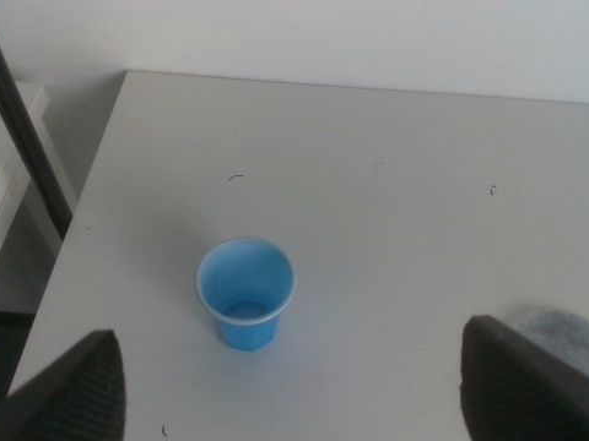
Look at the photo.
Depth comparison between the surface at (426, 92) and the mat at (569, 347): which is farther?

The surface at (426, 92).

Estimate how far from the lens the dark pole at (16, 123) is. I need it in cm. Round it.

42 cm.

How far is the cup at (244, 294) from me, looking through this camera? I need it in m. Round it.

0.47 m.

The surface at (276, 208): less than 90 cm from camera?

Yes.

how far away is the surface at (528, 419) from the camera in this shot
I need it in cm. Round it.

9 cm.

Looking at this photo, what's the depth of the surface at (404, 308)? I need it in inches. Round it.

19 in.

